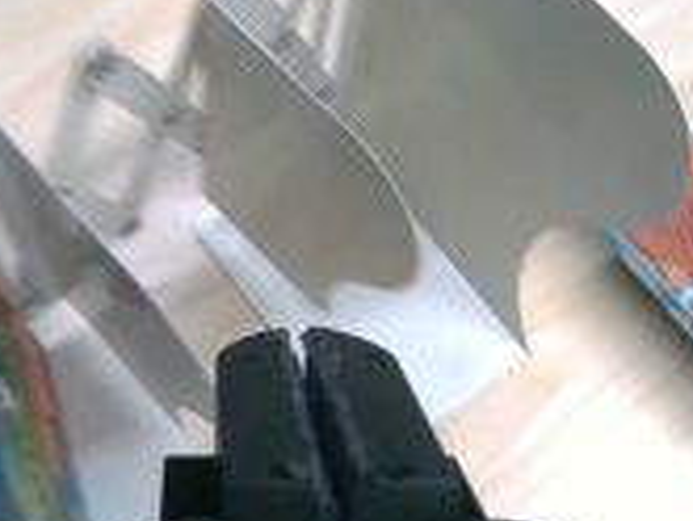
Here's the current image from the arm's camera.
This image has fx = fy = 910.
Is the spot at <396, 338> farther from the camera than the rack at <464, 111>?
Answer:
Yes
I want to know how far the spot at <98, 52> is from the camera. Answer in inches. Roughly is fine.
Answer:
It's about 10 inches away.
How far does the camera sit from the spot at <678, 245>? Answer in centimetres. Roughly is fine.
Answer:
40 centimetres or so.
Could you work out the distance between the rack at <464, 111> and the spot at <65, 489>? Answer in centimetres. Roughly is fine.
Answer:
That's roughly 20 centimetres.
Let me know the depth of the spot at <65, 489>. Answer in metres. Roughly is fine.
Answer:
I'd estimate 0.32 metres.
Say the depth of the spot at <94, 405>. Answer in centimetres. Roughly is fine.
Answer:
Its depth is about 37 centimetres.
